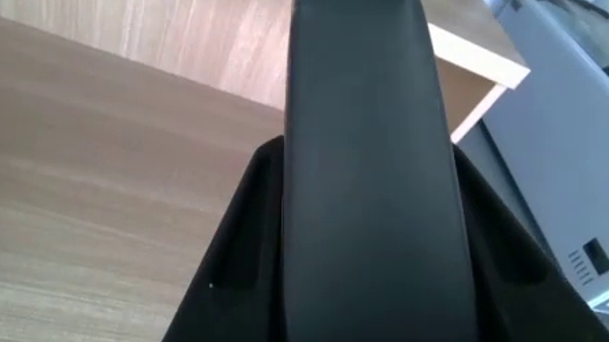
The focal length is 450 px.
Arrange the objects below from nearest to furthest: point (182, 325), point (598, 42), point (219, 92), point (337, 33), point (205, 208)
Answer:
point (182, 325) < point (337, 33) < point (205, 208) < point (219, 92) < point (598, 42)

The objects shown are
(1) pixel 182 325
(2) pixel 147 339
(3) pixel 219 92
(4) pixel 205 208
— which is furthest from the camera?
(3) pixel 219 92

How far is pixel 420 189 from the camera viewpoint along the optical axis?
82mm

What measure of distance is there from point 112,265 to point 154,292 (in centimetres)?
4.4

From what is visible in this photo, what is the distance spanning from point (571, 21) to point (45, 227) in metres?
2.315

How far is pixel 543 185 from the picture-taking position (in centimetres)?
191.7

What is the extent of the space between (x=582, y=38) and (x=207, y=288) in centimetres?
234.1

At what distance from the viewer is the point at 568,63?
6.241 feet

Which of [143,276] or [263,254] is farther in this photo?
[143,276]

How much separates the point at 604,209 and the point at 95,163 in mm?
1819

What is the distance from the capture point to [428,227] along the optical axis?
0.259 feet

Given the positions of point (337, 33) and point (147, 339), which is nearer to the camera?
point (337, 33)

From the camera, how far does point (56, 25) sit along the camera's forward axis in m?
0.552

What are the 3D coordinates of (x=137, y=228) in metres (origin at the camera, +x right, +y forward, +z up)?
(-0.156, 0.420, -0.055)

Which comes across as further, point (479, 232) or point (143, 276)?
point (143, 276)

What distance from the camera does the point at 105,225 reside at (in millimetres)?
410

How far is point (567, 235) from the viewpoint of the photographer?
1.765 meters

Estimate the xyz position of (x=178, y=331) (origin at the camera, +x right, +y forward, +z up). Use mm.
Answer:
(-20, 72, -26)

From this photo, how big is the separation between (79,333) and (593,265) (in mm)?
1833

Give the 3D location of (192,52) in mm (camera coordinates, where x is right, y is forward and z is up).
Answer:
(-145, 577, 153)

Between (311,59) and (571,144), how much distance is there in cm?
206.6

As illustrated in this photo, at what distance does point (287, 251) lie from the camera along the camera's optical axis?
7.9 cm

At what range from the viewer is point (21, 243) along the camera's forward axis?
1.212 ft
